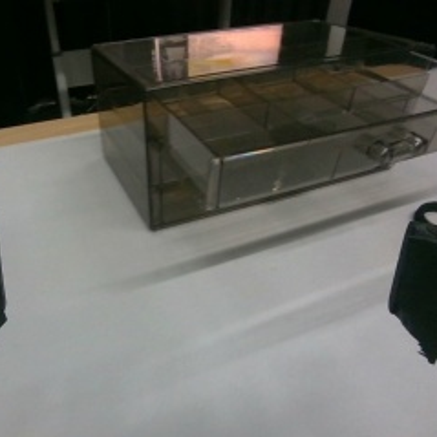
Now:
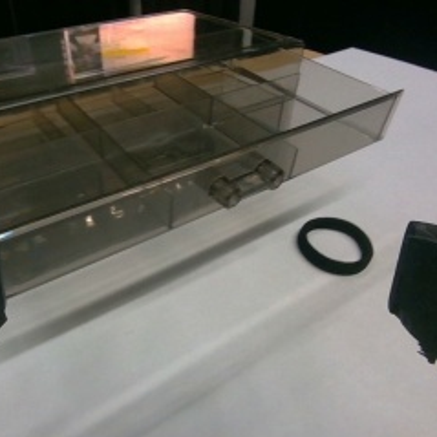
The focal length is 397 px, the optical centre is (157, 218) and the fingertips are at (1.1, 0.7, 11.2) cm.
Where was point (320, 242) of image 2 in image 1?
out of view
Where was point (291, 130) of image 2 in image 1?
[433, 111]
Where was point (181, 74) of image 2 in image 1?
[325, 69]
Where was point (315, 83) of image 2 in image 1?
out of view
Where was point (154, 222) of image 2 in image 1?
[323, 170]
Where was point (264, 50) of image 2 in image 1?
[395, 53]
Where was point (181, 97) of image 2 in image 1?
[322, 89]
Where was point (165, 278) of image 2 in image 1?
[298, 236]
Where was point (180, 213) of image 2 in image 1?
[341, 168]
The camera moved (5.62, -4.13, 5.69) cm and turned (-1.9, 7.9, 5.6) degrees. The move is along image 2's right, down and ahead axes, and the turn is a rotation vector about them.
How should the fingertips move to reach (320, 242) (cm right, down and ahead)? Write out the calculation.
Same point in image 1: out of view, so can't triangulate
Depth by eye: about 25.8 cm
Right of the camera = (x - centre x) * depth / focal length = (320 - 157) * 25.8 / 397 = 10.6 cm
Down from the camera = (y - centre y) * depth / focal length = (242 - 218) * 25.8 / 397 = 1.6 cm
From the fingertips = (right, down, depth) - fingertips = (10.6, 1.6, 25.8) - (1.1, 0.7, 11.2) = (9.5, 0.9, 14.6) cm
Would closing now pinch that exact spot? no
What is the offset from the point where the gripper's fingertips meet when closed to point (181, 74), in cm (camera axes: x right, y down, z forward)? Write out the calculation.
Same point in image 1: (325, 69)
Lens distortion: small
With the camera's turn undone = (325, 69) rotated by (1.9, -7.9, -5.6) degrees = (250, 48)
Disparity in x = 250 - 181 = 69 px
Pixels from centre = 250 - 157 = 93 px
Depth = (focal length * move right - pixels from centre * move ahead) / disparity = (397 * 5.62 - 93 * 5.69) / 69 = (2231.14 - 529.17) / 69 = 1701.97 / 69 = 24.7 cm
Right of the camera = (x - centre x) * depth / focal length = (181 - 157) * 24.7 / 397 = 1.5 cm
Down from the camera = (y - centre y) * depth / focal length = (74 - 218) * 24.7 / 397 = -9.0 cm
From the fingertips = (right, down, depth) - fingertips = (1.5, -9.0, 24.7) - (1.1, 0.7, 11.2) = (0.4, -9.7, 13.5) cm
Would closing now pinch that exact spot? no
